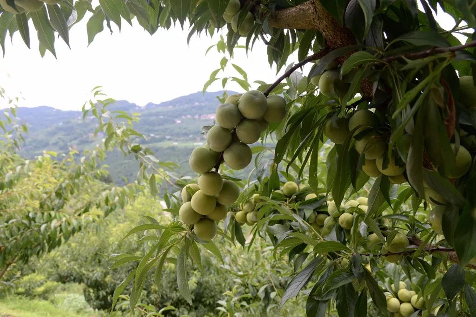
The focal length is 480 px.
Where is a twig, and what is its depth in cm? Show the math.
Location: (295, 67)
Edges: (263, 93), (328, 48)
Size in the image = sqrt((328 - 263)**2 + (93 - 48)**2) = 79 px
Physical size ~ 12.2 cm
Depth = focal length * physical size / size in the image = 480 * 12.2 / 79 = 74.1 cm
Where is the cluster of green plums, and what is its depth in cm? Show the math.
Location: (229, 152)
Edges: (193, 229), (259, 92)
Size in the image = sqrt((259 - 193)**2 + (229 - 92)**2) = 152 px
Physical size ~ 24.5 cm
Depth = focal length * physical size / size in the image = 480 * 24.5 / 152 = 77.4 cm
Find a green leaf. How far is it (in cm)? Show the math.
Location: (183, 273)
Edges: (185, 240), (188, 303)
Size in the image = sqrt((188 - 185)**2 + (303 - 240)**2) = 63 px
Physical size ~ 11.1 cm
Depth = focal length * physical size / size in the image = 480 * 11.1 / 63 = 84.6 cm
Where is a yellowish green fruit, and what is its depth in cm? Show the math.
Location: (460, 163)
Edges: (455, 177), (464, 147)
Size in the image = sqrt((464 - 455)**2 + (177 - 147)**2) = 31 px
Physical size ~ 4.1 cm
Depth = focal length * physical size / size in the image = 480 * 4.1 / 31 = 63.5 cm
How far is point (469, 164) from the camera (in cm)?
62.1
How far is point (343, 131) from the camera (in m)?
0.745
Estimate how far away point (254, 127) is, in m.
0.747
